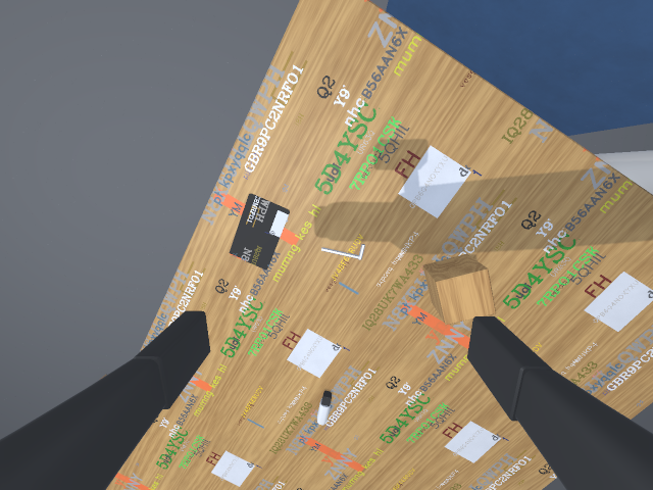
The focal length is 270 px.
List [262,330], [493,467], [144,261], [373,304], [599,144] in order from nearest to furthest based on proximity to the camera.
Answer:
1. [373,304]
2. [262,330]
3. [493,467]
4. [599,144]
5. [144,261]

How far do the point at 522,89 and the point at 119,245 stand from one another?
4.979ft

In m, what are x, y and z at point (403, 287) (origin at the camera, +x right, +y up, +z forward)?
(0.099, -0.054, 0.343)

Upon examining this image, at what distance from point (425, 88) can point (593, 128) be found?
0.765 m

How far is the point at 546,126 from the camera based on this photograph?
28.2cm

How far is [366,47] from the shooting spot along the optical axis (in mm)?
275

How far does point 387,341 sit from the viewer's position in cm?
36.6

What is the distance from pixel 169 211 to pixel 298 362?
3.087ft

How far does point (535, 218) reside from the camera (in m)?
0.308

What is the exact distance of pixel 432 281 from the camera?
0.301 metres

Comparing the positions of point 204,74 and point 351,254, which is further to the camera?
point 204,74

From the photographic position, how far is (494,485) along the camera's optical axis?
420 millimetres

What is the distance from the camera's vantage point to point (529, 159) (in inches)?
11.49

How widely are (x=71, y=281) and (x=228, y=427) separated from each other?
123.3cm

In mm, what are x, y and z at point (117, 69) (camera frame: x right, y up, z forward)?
(-730, 612, 936)

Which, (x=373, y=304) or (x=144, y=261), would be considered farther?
(x=144, y=261)

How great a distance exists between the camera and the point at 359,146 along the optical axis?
301 mm
